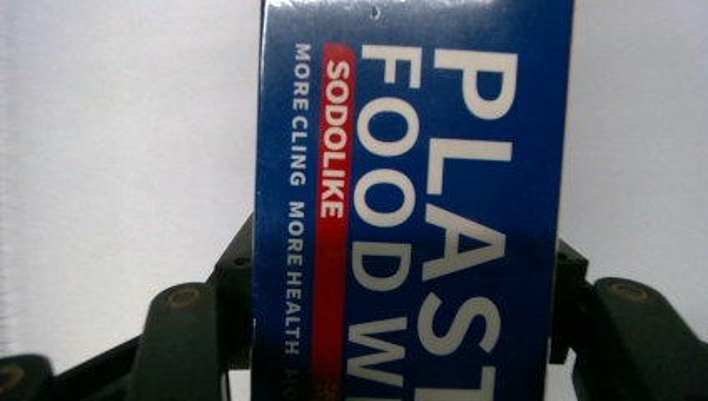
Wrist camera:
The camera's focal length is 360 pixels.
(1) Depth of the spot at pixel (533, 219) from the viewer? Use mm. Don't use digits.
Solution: Sixty-five millimetres.
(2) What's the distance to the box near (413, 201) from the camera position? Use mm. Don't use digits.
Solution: Sixty-five millimetres.
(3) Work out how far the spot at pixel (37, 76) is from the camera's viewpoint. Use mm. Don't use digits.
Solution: One hundred ninety-three millimetres.
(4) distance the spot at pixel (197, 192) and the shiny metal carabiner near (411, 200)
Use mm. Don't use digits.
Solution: Can't see any shiny metal carabiner.
